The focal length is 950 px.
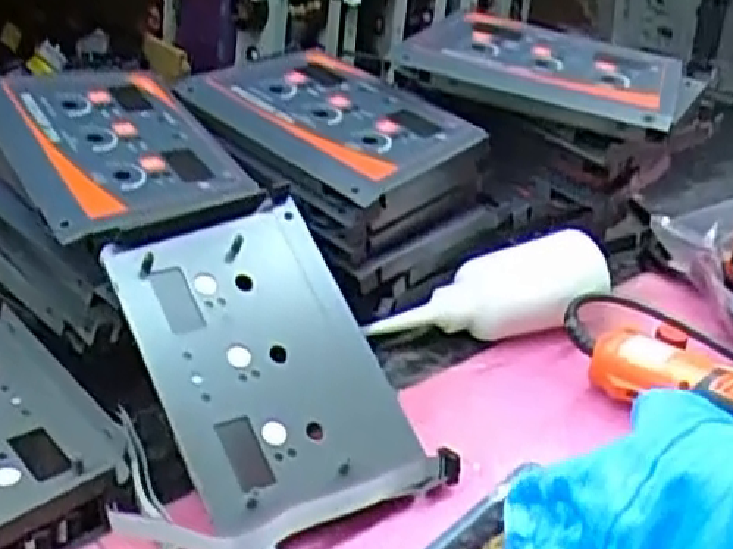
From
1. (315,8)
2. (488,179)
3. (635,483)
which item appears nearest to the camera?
(635,483)

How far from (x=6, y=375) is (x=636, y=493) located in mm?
373

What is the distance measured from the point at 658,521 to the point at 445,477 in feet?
0.83

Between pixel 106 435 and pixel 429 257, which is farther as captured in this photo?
pixel 429 257

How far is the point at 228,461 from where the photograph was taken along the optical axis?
46.8cm

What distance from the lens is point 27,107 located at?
58.0 cm

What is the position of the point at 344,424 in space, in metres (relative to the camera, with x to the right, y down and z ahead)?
(-0.012, 0.079, 0.503)

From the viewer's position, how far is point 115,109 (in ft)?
1.95

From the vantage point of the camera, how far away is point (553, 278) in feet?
2.09

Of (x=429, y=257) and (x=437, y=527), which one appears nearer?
(x=437, y=527)

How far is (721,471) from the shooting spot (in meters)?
0.26

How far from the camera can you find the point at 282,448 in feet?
1.59

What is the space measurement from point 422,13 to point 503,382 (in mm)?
423

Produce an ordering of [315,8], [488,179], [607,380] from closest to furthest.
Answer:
1. [607,380]
2. [488,179]
3. [315,8]

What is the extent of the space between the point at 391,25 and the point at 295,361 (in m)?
0.50

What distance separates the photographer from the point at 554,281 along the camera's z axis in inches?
25.15

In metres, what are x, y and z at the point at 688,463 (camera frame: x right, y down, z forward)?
(0.088, 0.052, 0.263)

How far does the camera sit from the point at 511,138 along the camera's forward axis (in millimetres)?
636

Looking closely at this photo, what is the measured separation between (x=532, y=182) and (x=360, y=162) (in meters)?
0.15

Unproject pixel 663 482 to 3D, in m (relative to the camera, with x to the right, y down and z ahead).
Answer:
(0.081, 0.057, 0.262)

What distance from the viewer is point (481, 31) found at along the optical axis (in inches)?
25.42

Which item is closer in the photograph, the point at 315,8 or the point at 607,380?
the point at 607,380

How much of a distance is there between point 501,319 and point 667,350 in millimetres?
106
